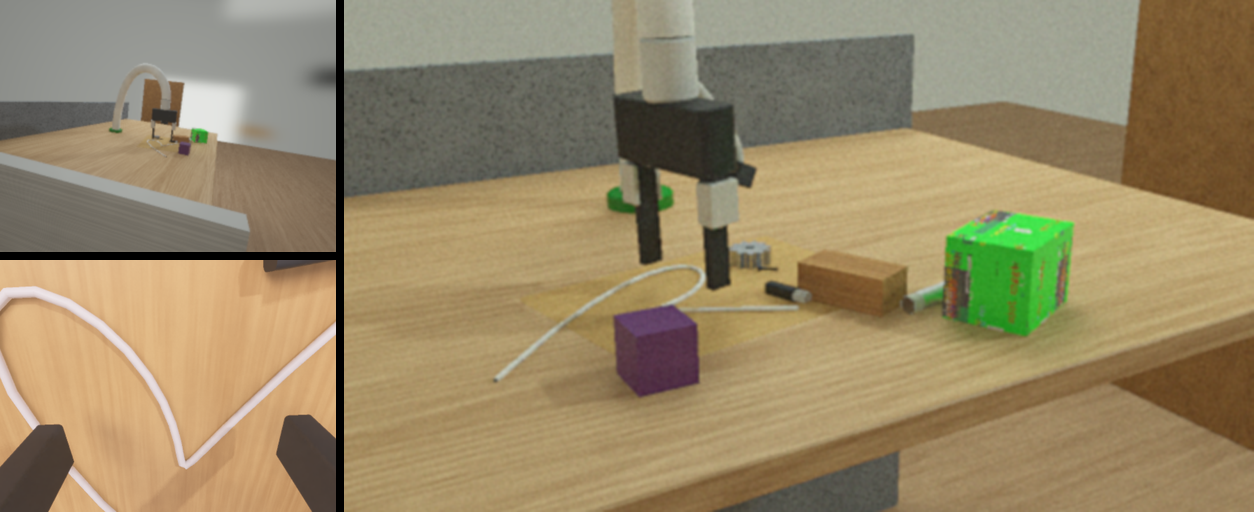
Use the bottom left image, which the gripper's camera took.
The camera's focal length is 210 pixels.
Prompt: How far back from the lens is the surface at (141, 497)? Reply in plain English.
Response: Along the camera's viewing axis, the surface at (141, 497) is 153 mm out.

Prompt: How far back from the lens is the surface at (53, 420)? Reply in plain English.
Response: Along the camera's viewing axis, the surface at (53, 420) is 125 mm out.

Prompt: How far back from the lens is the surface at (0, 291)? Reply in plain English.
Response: Along the camera's viewing axis, the surface at (0, 291) is 93 mm out.

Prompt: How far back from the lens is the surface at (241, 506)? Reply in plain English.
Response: Along the camera's viewing axis, the surface at (241, 506) is 158 mm out.

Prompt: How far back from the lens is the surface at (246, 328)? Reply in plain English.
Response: Along the camera's viewing axis, the surface at (246, 328) is 105 mm out.

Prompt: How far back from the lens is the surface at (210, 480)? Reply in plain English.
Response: Along the camera's viewing axis, the surface at (210, 480) is 147 mm out.

